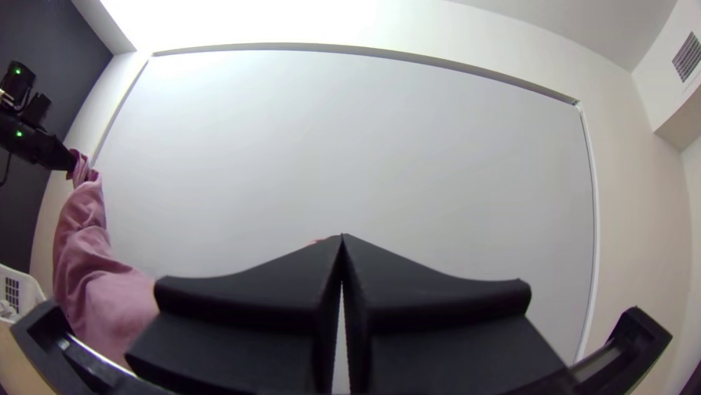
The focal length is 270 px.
(1) How far off is the spot at pixel (385, 5) from whoever took this picture? Report lengths in centimetres. Number only.
Solution: 86.2
(2) From the camera, how far is the spot at pixel (484, 166)? Report lengths in centimetres. Number only.
Solution: 64.1
(3) Find the difference in distance from the camera, the spot at pixel (154, 86) versus the spot at pixel (242, 162). Report lengths in centimetres. Number only.
Solution: 15.5
(4) distance from camera to the spot at pixel (303, 144)? Report lengths in centimetres. Number only.
Solution: 71.1
(5) i need the depth for the spot at pixel (213, 198)
Report lengths in centimetres. Number only.
Solution: 69.6
(6) How far does the spot at pixel (235, 262) lie from the point of view of this shot? Report lengths in centimetres. Number only.
Solution: 64.1
(7) Q: distance between the spot at pixel (154, 86) and the spot at pixel (303, 144)? Report lengths in centimetres. Number only.
Solution: 81.6
(8) Measure the spot at pixel (484, 166) to the spot at pixel (242, 162), straight line. Report lengths in centimetres. Number only.
Solution: 66.3
